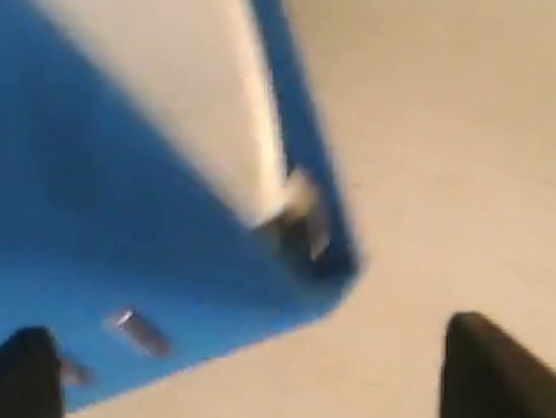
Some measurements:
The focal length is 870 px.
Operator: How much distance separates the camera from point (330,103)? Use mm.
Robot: Somewhere near 215 millimeters.
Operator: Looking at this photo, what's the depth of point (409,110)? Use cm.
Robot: Somewhere near 20.9 centimeters.
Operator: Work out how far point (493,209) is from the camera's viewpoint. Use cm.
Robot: 20.6 centimeters.
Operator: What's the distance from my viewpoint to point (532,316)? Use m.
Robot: Approximately 0.206 meters.
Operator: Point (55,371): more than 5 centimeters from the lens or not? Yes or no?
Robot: yes
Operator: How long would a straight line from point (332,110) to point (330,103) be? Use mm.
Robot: They're about 2 millimeters apart.
